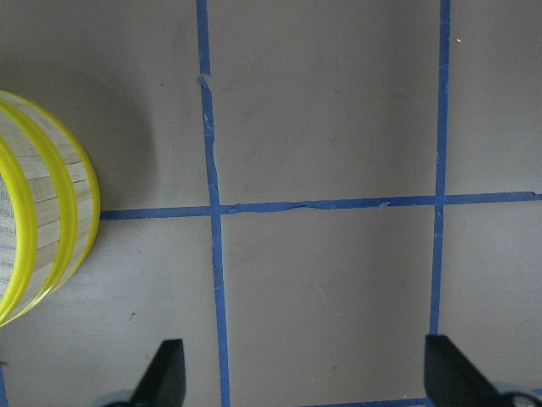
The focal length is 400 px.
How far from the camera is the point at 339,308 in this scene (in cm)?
43.5

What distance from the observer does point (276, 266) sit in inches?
16.67

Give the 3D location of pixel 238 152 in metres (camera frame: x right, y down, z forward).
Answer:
(-0.033, -0.051, 0.400)

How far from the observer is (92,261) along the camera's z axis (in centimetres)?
41.4

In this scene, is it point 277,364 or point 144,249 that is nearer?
point 144,249

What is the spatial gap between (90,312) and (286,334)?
0.212m

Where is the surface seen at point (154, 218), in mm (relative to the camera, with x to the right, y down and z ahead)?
(-120, 15, 409)

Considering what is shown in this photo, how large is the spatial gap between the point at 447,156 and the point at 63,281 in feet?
1.337

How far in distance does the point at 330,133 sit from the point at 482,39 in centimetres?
17.6

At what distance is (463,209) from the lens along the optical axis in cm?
42.1

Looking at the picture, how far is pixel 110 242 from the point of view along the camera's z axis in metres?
0.411

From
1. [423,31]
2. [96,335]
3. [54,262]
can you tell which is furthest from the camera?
[96,335]

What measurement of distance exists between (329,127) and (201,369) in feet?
0.976

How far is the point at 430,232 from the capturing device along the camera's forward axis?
16.69 inches

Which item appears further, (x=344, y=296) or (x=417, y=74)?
(x=344, y=296)

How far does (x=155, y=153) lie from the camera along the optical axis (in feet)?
1.303

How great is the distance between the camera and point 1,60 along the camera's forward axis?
37.5 centimetres

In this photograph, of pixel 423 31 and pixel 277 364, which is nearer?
pixel 423 31

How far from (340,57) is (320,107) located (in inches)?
2.04

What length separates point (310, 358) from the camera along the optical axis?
0.444 metres

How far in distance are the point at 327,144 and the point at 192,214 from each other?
6.14 inches

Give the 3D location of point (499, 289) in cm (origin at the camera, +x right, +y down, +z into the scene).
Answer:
(25.4, 9.5, 43.9)

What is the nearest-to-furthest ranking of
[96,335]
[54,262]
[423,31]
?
[54,262], [423,31], [96,335]
